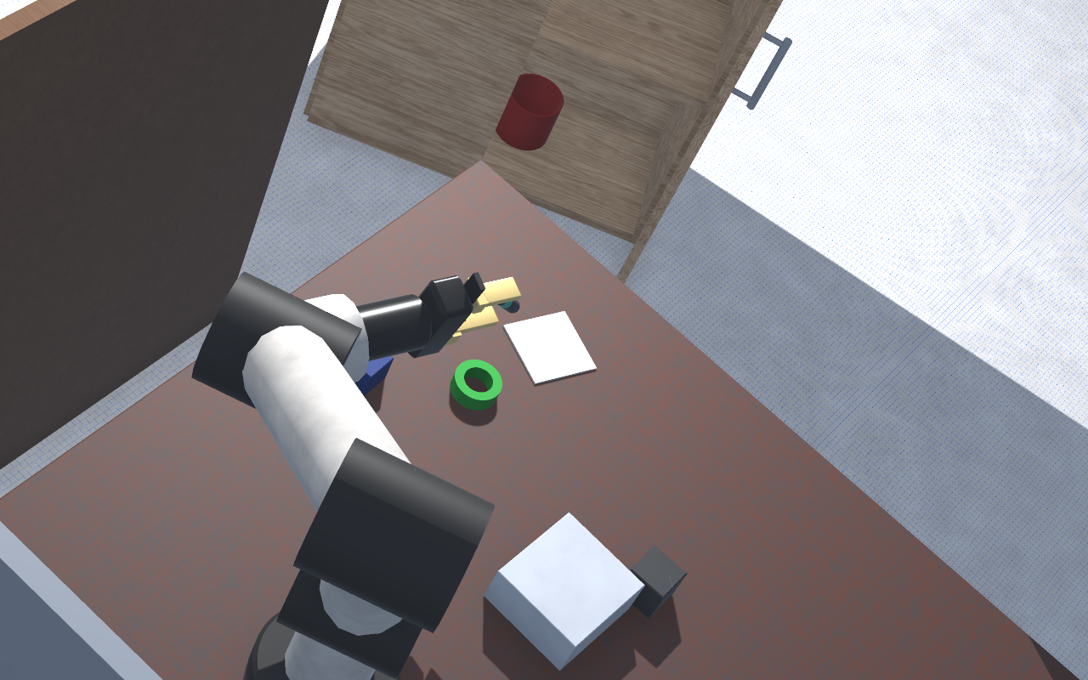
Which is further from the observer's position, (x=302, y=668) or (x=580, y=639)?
(x=580, y=639)

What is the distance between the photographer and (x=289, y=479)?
210.5cm

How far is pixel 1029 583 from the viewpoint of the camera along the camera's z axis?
3.13 meters

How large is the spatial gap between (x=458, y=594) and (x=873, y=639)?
1.483 ft

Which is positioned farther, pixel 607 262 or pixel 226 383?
pixel 607 262

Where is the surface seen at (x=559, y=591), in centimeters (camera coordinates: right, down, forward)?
(1.5, 24.6, 206.7)

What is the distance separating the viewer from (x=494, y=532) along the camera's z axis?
84.44 inches

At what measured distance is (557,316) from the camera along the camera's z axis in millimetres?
2337

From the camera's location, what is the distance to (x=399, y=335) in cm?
192.3

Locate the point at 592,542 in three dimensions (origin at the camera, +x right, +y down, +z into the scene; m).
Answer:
(0.049, 0.203, 2.113)

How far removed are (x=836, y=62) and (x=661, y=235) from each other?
59.4 cm

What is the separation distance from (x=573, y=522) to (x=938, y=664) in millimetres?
429

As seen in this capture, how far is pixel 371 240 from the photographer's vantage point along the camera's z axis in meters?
2.32

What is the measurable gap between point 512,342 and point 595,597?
0.34 metres

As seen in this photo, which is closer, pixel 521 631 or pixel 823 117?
pixel 521 631

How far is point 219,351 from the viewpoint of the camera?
1.83 m

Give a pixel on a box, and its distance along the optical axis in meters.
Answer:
[563, 591], 2.068 meters

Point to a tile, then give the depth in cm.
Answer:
(549, 347), 230.8 cm

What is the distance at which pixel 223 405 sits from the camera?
2.13 meters
